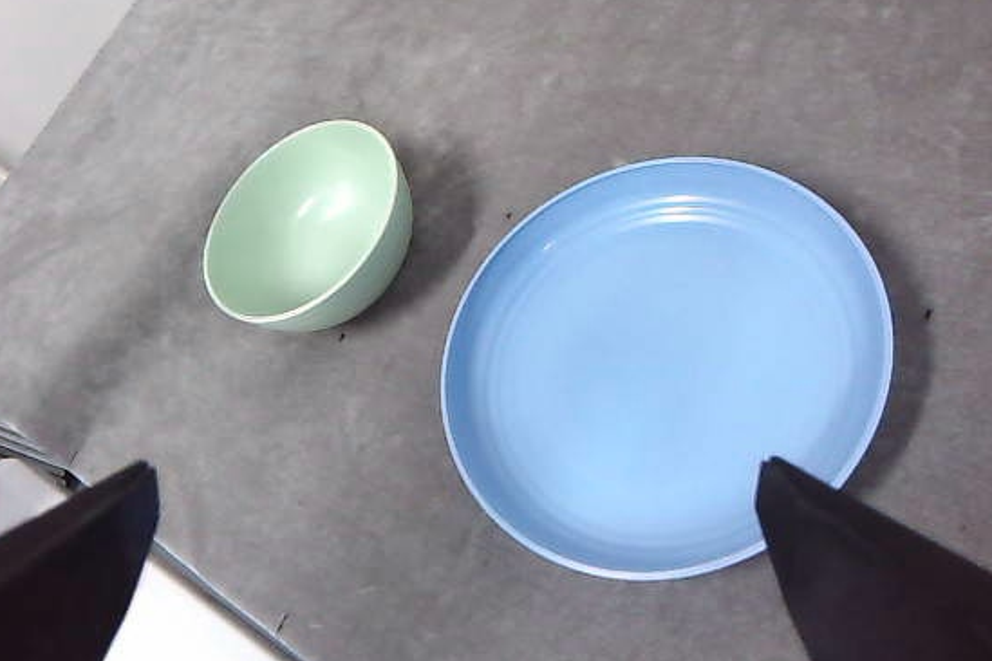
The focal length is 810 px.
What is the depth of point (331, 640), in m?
0.392
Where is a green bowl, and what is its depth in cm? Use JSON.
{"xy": [308, 239], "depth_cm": 53.6}
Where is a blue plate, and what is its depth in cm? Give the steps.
Position in the image: (682, 324)
Endpoints: (488, 514), (842, 218)
Span in pixels = sqrt((842 - 488)**2 + (514 - 218)**2) = 461 px
True span ~ 19.5 cm
Depth = focal length * true span / span in pixels = 810 * 19.5 / 461 = 34.3 cm
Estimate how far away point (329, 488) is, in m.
0.433
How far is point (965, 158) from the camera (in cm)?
35.7
